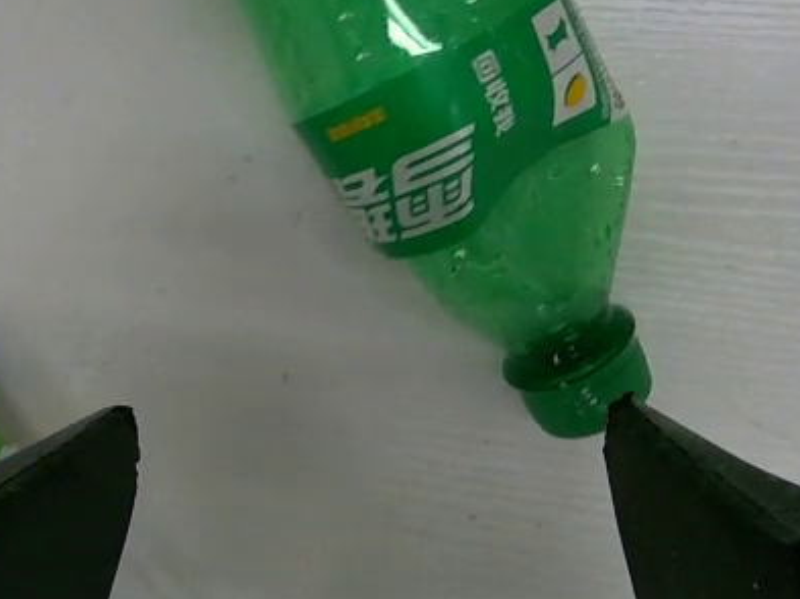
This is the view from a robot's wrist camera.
Which direction and how far sideways to align the fingertips with the green bottle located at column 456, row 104 in cm?
right by 1.5

What is the remaining forward travel for the fingers to reach the green bottle in cm?
3.6

